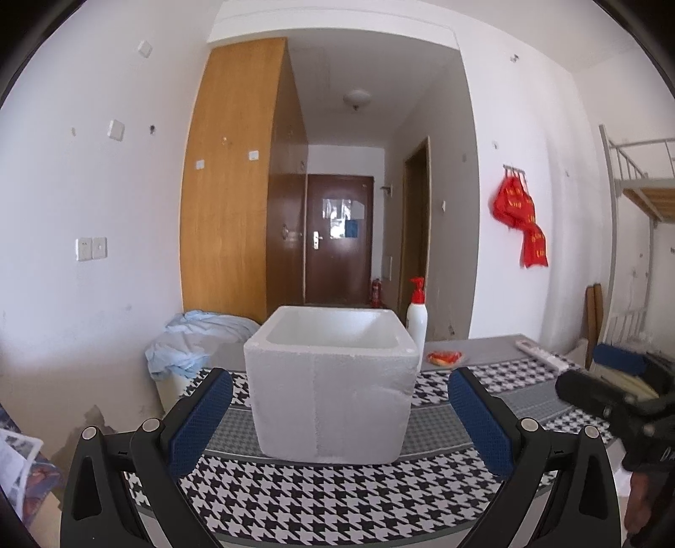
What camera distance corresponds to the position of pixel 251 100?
4.046 feet

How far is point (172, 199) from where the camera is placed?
124.4 cm

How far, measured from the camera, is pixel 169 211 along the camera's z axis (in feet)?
4.02

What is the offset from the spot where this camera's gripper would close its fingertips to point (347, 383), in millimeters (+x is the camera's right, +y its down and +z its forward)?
(9, 54, 114)

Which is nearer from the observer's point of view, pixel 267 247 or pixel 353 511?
pixel 353 511

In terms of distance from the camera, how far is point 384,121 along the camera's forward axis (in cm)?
268.4

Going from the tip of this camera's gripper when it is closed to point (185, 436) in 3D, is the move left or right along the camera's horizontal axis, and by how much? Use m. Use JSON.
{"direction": "left", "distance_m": 0.050}

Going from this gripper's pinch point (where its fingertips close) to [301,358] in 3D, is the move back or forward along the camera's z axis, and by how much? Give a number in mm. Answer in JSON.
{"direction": "forward", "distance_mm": 109}

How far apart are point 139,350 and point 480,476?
4.597 feet

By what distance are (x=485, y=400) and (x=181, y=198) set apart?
5.767ft

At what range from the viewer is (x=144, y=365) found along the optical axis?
1.02 meters

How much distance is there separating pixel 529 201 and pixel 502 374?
4.430 ft

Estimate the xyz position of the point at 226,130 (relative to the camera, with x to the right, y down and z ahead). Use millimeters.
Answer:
(-697, -1005, 1268)

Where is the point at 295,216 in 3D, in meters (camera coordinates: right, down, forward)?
(-0.477, -0.831, 2.692)

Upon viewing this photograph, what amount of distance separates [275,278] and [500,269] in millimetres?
1515

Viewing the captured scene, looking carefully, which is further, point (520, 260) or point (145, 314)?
point (520, 260)

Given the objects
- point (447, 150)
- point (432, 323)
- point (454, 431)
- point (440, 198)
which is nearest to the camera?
point (454, 431)

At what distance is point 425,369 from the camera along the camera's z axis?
52.6 cm

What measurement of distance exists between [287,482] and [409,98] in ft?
9.74

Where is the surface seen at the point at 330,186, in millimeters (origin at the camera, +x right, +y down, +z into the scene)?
(-135, -1638, 3746)

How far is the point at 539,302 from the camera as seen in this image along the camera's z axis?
1478 millimetres

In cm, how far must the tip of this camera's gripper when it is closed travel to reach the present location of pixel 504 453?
9.1

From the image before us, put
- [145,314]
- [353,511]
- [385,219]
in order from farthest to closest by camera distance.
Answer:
[385,219] > [145,314] > [353,511]

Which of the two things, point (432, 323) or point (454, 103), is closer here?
point (454, 103)

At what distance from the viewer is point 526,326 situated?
4.949 ft

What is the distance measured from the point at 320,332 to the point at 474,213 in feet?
4.75

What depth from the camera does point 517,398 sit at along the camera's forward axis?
378mm
